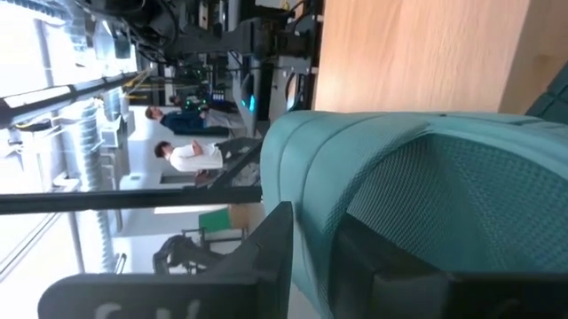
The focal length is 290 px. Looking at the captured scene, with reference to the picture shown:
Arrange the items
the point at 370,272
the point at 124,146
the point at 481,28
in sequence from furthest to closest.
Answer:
the point at 124,146 → the point at 481,28 → the point at 370,272

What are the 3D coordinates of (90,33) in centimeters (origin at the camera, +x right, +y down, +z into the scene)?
(-285.1, -190.9, 424.2)

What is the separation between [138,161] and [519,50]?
17.655 ft

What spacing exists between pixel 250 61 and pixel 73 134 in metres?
4.546

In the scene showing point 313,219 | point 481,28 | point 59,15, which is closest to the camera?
point 313,219

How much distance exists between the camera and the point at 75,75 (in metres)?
4.130

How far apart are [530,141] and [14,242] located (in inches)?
170.24

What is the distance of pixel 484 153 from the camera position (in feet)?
0.296

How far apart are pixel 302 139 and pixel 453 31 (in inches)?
3.87

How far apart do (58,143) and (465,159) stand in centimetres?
549.2

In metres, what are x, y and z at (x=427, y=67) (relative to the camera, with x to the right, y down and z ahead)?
(0.079, -0.051, 0.155)

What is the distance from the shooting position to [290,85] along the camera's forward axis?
823 millimetres

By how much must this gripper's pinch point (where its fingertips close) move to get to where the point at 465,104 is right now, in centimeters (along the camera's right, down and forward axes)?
(7.6, -4.5, 2.5)

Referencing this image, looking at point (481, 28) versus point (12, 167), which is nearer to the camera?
point (481, 28)

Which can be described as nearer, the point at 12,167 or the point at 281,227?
the point at 281,227

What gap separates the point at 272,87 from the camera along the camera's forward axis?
103.2cm

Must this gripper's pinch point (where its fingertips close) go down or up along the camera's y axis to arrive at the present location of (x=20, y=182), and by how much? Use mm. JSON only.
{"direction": "down", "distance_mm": 258}

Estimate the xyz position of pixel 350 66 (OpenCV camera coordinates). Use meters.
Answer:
(0.055, -0.076, 0.231)

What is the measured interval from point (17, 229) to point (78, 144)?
1.570 metres

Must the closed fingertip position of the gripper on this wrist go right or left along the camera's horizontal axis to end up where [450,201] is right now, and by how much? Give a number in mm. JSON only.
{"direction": "right", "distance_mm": 49}

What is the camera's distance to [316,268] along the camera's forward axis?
0.087 m

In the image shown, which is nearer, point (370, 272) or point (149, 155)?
point (370, 272)

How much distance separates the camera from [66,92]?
2.965m

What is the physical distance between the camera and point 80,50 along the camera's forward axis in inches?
165.00

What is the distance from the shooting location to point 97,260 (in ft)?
16.127

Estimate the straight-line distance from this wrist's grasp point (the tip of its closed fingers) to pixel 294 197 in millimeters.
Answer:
11

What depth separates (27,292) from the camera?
10.432 ft
